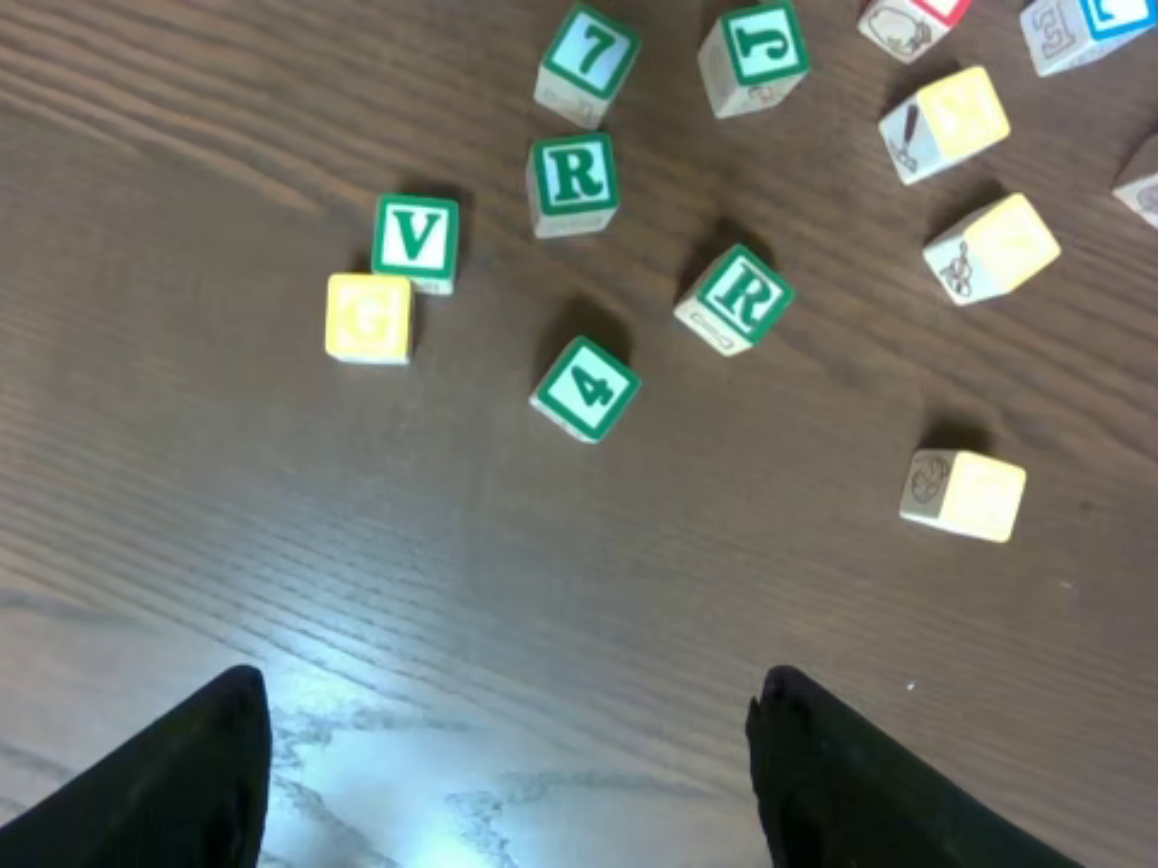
**For a two-finger grasp, how wide is the plain yellow block at (367, 297)? Reply in plain English.**
Around 0.031 m, I'd say.

**Let me know the depth of the plain yellow block at (367, 297). Reply in plain English.**
The plain yellow block at (367, 297) sits about 0.291 m away.

